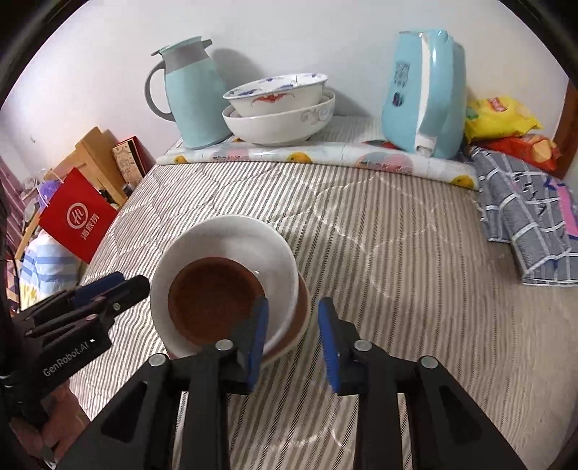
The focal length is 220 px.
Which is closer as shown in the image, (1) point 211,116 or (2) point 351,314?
(2) point 351,314

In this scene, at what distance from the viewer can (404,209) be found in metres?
0.249

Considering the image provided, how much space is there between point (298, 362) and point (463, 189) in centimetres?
31.7

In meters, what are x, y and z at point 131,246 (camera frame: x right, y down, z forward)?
(-0.269, -0.001, 0.298)

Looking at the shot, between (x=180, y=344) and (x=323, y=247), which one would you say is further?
(x=323, y=247)

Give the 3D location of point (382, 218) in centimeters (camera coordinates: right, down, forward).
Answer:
(10.6, -3.3, 24.8)

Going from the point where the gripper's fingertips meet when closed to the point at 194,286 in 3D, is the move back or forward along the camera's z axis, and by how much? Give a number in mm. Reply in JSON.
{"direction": "forward", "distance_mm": 27}

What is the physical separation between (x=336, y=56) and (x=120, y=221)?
0.529m

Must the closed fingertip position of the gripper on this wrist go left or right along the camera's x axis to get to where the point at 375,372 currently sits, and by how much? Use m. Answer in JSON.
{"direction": "right", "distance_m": 0.026}

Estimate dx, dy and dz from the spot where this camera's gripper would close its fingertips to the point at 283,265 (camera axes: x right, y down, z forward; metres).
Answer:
(-0.009, -0.023, 0.033)

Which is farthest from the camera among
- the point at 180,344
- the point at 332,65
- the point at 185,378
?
the point at 332,65

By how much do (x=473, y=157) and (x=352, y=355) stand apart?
12.83 inches

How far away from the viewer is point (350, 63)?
308 millimetres

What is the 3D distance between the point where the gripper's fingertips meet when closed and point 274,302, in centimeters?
3.8

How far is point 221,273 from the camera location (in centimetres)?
16.6

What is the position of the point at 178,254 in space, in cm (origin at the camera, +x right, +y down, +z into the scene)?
(-9.7, 0.7, 17.0)

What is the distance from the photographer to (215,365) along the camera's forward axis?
0.064m

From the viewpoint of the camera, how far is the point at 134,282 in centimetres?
12.7

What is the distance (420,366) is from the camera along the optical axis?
6.1cm

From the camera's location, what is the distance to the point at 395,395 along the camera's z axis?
0.050 m

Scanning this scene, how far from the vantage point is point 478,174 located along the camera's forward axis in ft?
0.708

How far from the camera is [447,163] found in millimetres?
242

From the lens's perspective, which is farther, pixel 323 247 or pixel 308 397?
pixel 323 247

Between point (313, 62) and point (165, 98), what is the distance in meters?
0.406

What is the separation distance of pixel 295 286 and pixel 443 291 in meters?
0.160

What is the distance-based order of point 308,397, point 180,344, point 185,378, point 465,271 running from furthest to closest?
point 465,271 → point 308,397 → point 180,344 → point 185,378

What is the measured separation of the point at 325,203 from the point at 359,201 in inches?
1.69
